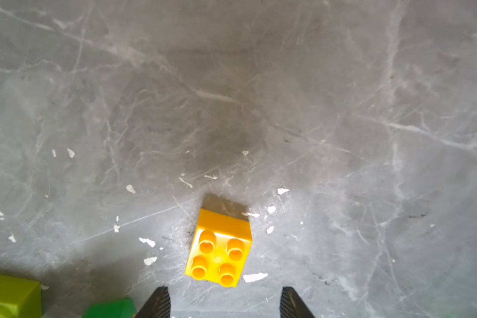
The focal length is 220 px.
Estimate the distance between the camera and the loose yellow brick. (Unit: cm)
12.4cm.

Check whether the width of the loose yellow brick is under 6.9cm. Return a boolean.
True

